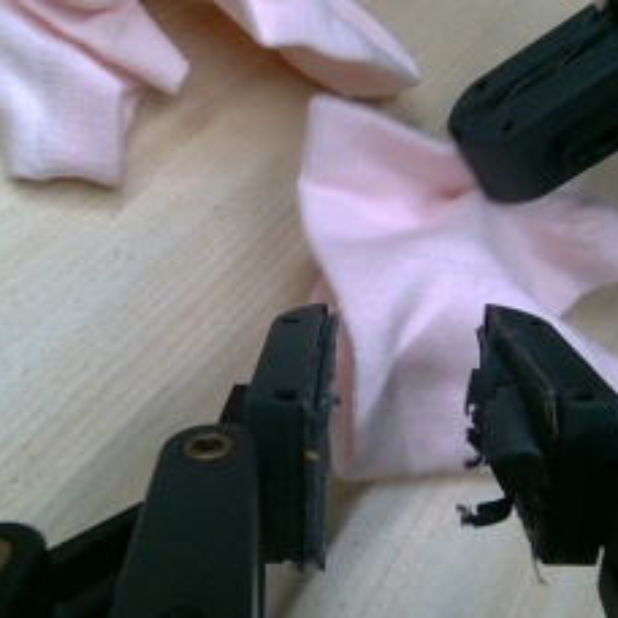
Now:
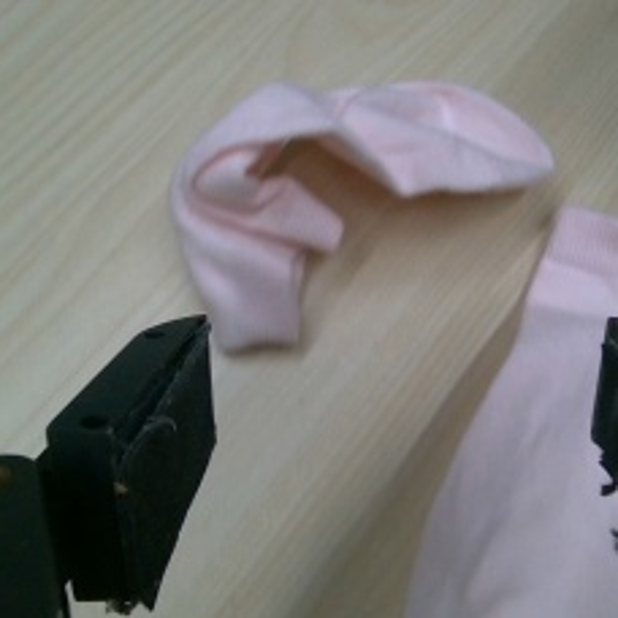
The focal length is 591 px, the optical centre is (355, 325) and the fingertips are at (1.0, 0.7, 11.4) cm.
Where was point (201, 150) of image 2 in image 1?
out of view
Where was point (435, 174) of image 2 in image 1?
[301, 30]
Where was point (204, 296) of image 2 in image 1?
out of view
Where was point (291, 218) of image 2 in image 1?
[128, 37]
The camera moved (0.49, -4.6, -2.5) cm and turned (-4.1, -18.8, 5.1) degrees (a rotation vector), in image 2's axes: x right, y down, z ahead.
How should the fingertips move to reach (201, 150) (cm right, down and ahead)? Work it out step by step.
Match in image 1: out of view, so can't triangulate
Depth ≈ 15.7 cm
Right of the camera = (x - centre x) · depth / focal length = (201 - 355) · 15.7 / 591 = -4.1 cm
Down from the camera = (y - centre y) · depth / focal length = (150 - 325) · 15.7 / 591 = -4.6 cm
Offset = (right, down, depth) - fingertips = (-4.1, -4.6, 15.7) - (1.0, 0.7, 11.4) = (-5.1, -5.3, 4.3) cm
Between the fingers? no
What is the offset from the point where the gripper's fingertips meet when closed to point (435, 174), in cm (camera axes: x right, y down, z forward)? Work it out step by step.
Match in image 1: (301, 30)
Lens distortion: small
Corrected for the turn = (301, 30) rotated by (4.1, 18.8, -5.1) degrees = (469, -33)
Disparity in y = -33 - 174 = -207 px
Pixels from centre = -33 - 325 = -358 px
Depth = (focal length · move down - pixels from centre · move ahead) / disparity = (591 · (-4.6) - (-358) · (-2.5)) / (-207) = (-2718.6 - 895) / (-207) = -3613.6 / (-207) = 17.5 cm
Right of the camera = (x - centre x) · depth / focal length = (435 - 355) · 17.5 / 591 = 2.4 cm
Down from the camera = (y - centre y) · depth / focal length = (174 - 325) · 17.5 / 591 = -4.5 cm
Offset = (right, down, depth) - fingertips = (2.4, -4.5, 17.5) - (1.0, 0.7, 11.4) = (1.4, -5.2, 6.1) cm
Between the fingers? no
